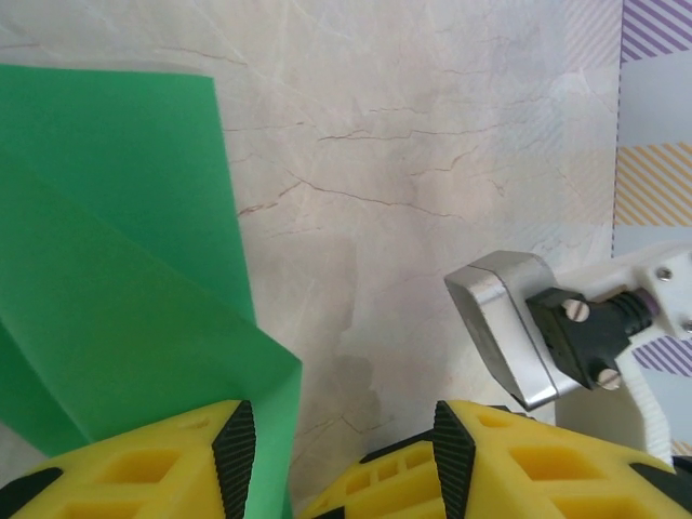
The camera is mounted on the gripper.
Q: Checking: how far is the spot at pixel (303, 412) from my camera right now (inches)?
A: 5.6 inches
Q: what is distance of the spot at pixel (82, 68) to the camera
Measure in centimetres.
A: 8.8 centimetres
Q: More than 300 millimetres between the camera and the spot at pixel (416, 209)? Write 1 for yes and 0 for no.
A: 0
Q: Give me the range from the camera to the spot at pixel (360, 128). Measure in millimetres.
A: 150 millimetres
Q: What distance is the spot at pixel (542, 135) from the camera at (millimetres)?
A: 272 millimetres
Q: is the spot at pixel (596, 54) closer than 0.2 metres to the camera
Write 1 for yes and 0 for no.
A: 0
